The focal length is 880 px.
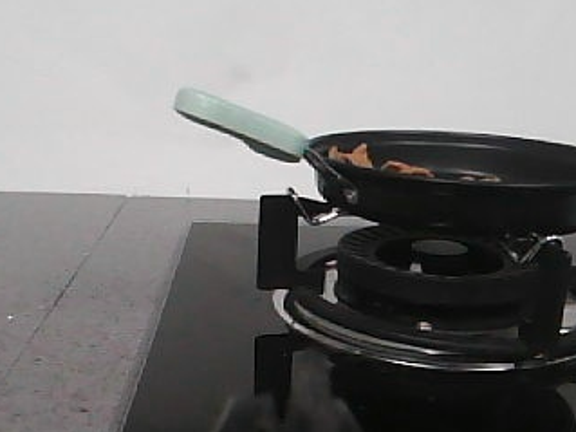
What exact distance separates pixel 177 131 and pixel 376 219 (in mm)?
347

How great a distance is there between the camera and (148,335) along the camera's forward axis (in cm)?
44.6

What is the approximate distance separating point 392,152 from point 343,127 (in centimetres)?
20.3

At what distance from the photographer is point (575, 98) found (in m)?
0.73

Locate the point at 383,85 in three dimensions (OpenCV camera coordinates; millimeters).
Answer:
(77, -105, 720)

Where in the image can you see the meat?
(362, 156)

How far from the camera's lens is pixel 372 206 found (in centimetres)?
40.8

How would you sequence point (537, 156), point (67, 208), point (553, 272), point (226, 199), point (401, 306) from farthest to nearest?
point (226, 199) > point (67, 208) > point (537, 156) > point (401, 306) > point (553, 272)

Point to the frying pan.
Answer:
(473, 178)

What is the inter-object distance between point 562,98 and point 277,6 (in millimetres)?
243

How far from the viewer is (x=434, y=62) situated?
28.18 inches

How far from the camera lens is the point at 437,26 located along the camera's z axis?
70.8 cm

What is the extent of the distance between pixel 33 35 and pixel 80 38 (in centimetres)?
3.6

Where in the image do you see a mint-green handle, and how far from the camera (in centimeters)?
(237,123), 38.7 centimeters

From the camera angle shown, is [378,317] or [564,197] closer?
[564,197]

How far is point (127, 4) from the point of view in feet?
2.29

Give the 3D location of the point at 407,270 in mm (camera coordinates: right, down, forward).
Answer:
(60, 27, 441)

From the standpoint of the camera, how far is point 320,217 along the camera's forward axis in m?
0.45

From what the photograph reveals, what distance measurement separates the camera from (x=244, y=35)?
70.7 centimetres

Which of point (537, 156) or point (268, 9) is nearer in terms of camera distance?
point (537, 156)
